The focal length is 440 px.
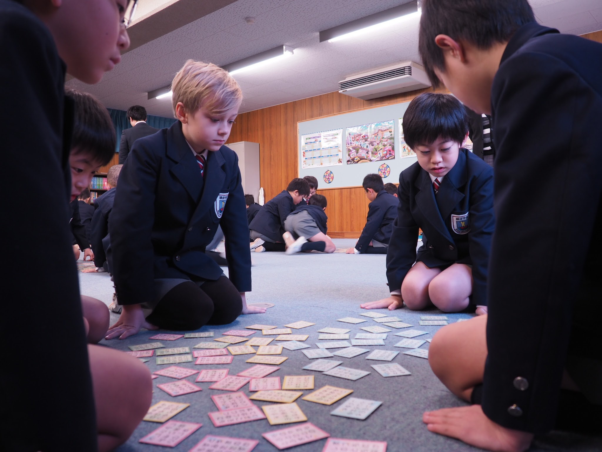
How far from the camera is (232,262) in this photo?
1894 mm

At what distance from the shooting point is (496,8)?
78cm

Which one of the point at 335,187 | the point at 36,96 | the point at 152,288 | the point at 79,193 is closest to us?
the point at 36,96

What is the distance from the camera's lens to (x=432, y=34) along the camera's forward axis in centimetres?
86

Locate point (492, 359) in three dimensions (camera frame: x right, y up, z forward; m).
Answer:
(0.28, -0.20, 0.65)

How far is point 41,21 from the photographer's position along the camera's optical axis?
0.46 metres

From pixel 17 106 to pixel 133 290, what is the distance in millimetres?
1221

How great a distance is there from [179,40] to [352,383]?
5.46 meters

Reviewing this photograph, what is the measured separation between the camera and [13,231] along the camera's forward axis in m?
0.39

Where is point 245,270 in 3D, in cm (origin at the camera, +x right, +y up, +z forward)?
(-24, -19, 190)

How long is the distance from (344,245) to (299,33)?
2.91m

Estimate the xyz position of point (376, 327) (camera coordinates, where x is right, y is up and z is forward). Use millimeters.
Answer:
(272, -362, 1587)

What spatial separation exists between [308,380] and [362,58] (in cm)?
597

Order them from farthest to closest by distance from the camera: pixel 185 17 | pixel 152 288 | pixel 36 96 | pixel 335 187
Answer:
1. pixel 335 187
2. pixel 185 17
3. pixel 152 288
4. pixel 36 96

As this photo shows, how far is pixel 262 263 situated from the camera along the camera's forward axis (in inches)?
161

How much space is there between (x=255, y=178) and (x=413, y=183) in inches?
303

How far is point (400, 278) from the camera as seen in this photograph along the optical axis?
2.00m

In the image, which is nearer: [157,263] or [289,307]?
[157,263]

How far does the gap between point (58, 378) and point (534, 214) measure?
1.99ft

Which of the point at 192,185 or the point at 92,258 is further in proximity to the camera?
the point at 92,258

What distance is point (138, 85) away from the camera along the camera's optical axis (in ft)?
24.3

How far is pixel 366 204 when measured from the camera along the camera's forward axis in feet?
25.3

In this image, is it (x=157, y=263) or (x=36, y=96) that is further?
(x=157, y=263)
